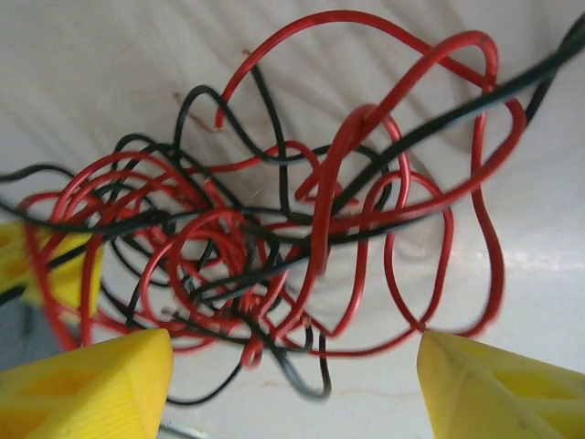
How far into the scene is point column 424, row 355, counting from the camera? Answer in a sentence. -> It's roughly 9.1 centimetres from the lens.
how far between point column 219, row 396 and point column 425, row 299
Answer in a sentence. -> That's roughly 15.5 centimetres.
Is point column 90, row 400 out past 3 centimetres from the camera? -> Yes.
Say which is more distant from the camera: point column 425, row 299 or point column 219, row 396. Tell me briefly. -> Point column 219, row 396, by depth.
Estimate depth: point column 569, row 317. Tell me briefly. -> 12.6 centimetres.
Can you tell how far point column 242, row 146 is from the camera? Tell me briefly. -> About 15.7 centimetres.
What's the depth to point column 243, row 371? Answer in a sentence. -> It's roughly 21.2 centimetres from the lens.
